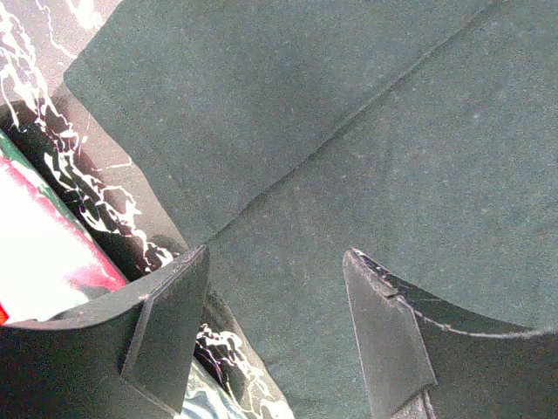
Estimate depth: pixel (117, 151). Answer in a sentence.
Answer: It's about 247 mm away.
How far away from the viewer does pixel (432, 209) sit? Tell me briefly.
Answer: About 187 mm.
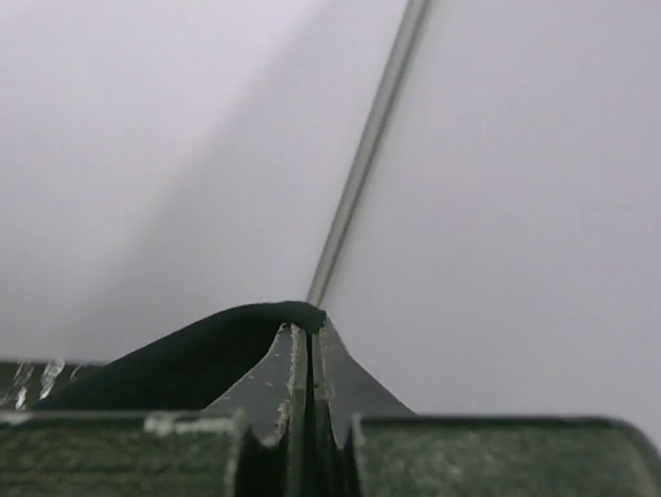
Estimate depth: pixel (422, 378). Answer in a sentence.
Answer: It's about 593 mm away.
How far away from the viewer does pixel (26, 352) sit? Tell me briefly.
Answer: About 851 mm.
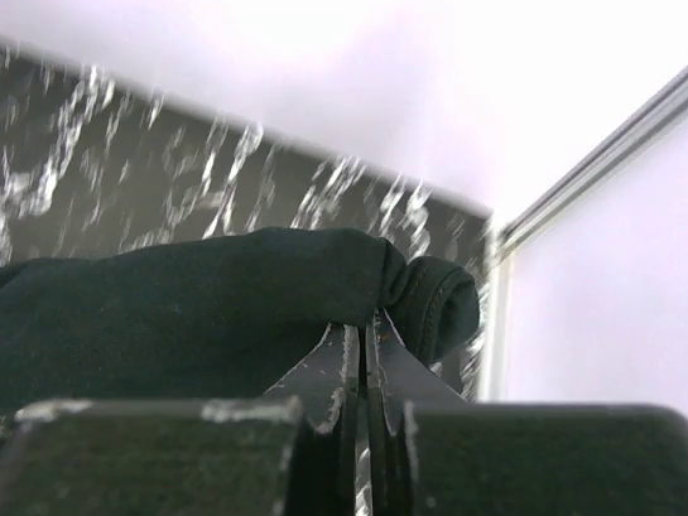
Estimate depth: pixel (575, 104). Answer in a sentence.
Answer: It's about 547 mm away.
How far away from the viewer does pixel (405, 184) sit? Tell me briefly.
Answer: About 744 mm.
